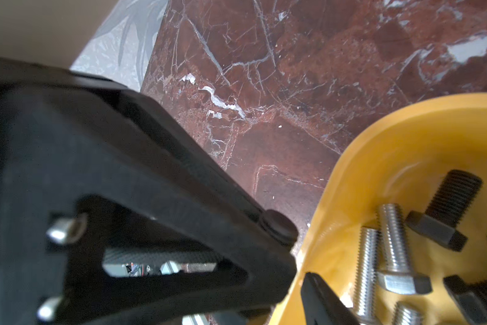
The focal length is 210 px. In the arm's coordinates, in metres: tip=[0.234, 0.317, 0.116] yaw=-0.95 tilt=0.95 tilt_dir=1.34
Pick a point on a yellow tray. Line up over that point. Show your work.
Yellow tray: at (480, 134)
Spot straight below the gripper: (243, 281)
Error right in the picture ≈ 0.088 m
Error up in the picture ≈ 0.063 m
Picture right, in the arm's axes = (cos(yaw), sin(yaw)) = (cos(-0.95), sin(-0.95)) = (0.582, -0.813)
Picture up, in the arm's axes = (-sin(yaw), cos(yaw)) = (0.813, 0.582)
Move = error right * picture right + error up * picture up = 0.088 * (0.582, -0.813) + 0.063 * (0.813, 0.582) = (0.102, -0.035) m
Target = tip + move = (0.234, 0.317) + (0.102, -0.035) = (0.336, 0.282) m
Length of the move = sqrt(0.102^2 + (-0.035)^2) = 0.108 m
Lined up before moving (within 0.02 m)? 0.108 >= 0.02, so no
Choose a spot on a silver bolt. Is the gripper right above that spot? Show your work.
Silver bolt: at (400, 280)
Spot straight below the gripper: (243, 281)
Error right in the picture ≈ 0.047 m
Error up in the picture ≈ -0.008 m
Picture right, in the arm's axes = (cos(yaw), sin(yaw)) = (cos(-0.95), sin(-0.95)) = (0.582, -0.813)
Picture up, in the arm's axes = (-sin(yaw), cos(yaw)) = (0.813, 0.582)
Move = error right * picture right + error up * picture up = 0.047 * (0.582, -0.813) + (-0.008) * (0.813, 0.582) = (0.021, -0.043) m
Target = tip + move = (0.234, 0.317) + (0.021, -0.043) = (0.255, 0.274) m
Length of the move = sqrt(0.021^2 + (-0.043)^2) = 0.048 m
Lined up (within 0.02 m)? 0.048 >= 0.02, so no
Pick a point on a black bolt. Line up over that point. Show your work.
Black bolt: at (435, 224)
Spot straight below the gripper: (243, 281)
Error right in the picture ≈ 0.067 m
Error up in the picture ≈ 0.023 m
Picture right, in the arm's axes = (cos(yaw), sin(yaw)) = (cos(-0.95), sin(-0.95)) = (0.582, -0.813)
Picture up, in the arm's axes = (-sin(yaw), cos(yaw)) = (0.813, 0.582)
Move = error right * picture right + error up * picture up = 0.067 * (0.582, -0.813) + 0.023 * (0.813, 0.582) = (0.058, -0.041) m
Target = tip + move = (0.234, 0.317) + (0.058, -0.041) = (0.292, 0.276) m
Length of the move = sqrt(0.058^2 + (-0.041)^2) = 0.071 m
Lined up before moving (within 0.02 m)? 0.071 >= 0.02, so no
